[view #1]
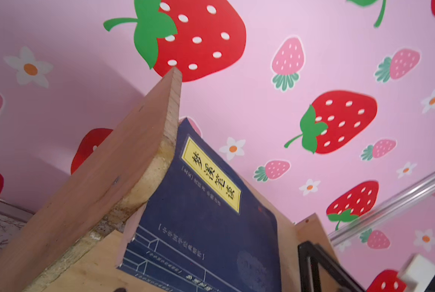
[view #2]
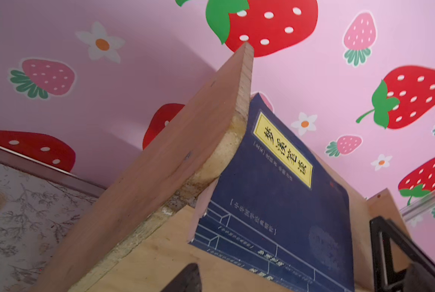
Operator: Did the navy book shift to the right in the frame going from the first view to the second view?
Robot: Yes.
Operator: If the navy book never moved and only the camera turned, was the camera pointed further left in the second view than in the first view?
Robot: Yes.
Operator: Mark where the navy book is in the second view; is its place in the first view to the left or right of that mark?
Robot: Left.
